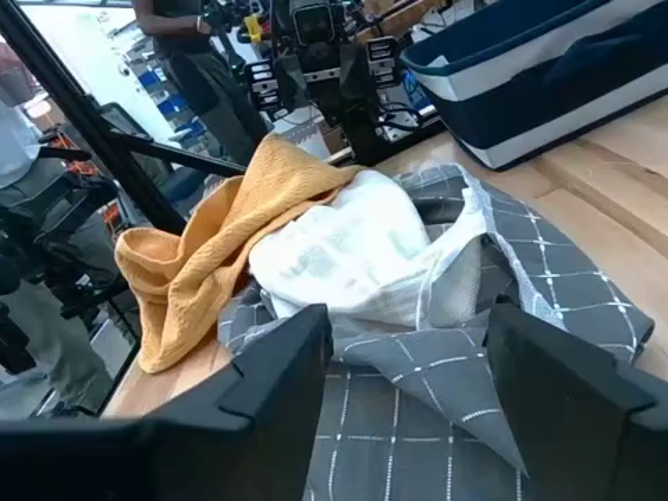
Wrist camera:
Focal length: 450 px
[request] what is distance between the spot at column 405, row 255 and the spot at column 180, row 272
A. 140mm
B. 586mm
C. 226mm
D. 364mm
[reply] C
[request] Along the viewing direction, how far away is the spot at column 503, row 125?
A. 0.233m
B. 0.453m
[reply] B
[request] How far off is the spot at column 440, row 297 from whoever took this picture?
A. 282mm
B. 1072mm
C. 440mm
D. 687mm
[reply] A
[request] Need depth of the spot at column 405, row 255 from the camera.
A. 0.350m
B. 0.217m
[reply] A
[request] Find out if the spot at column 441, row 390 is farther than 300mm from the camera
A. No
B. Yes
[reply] A
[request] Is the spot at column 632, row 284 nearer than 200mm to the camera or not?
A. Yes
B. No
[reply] B
